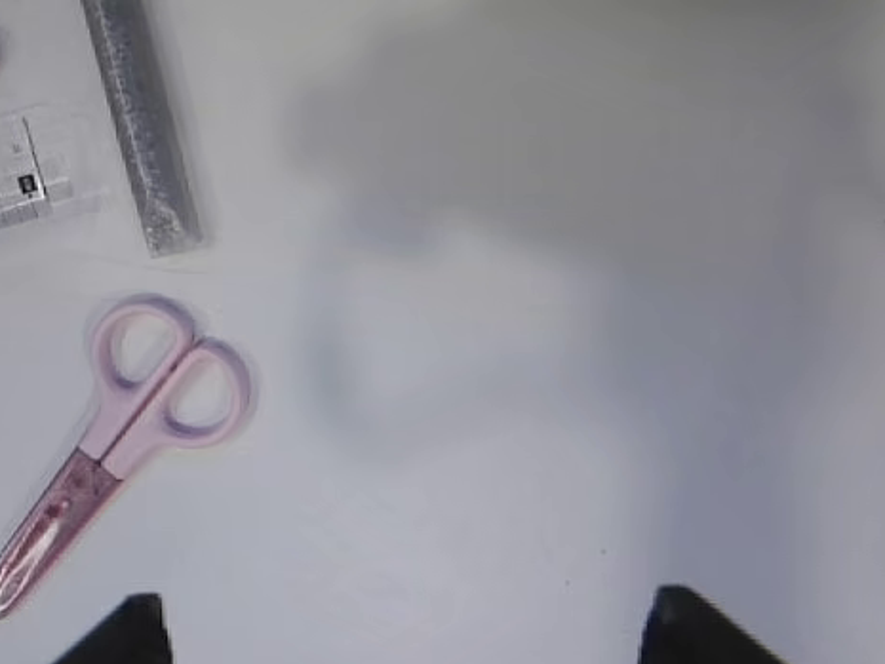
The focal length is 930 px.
[request] In this image, how far are the gripper's fingertips from the ruler? Tell me briefly.
[reply] Distance from the fingertips to the ruler: 226 mm.
[request] In this image, how far are the gripper's fingertips from the pink scissors? Tell me briefly.
[reply] Distance from the fingertips to the pink scissors: 200 mm.
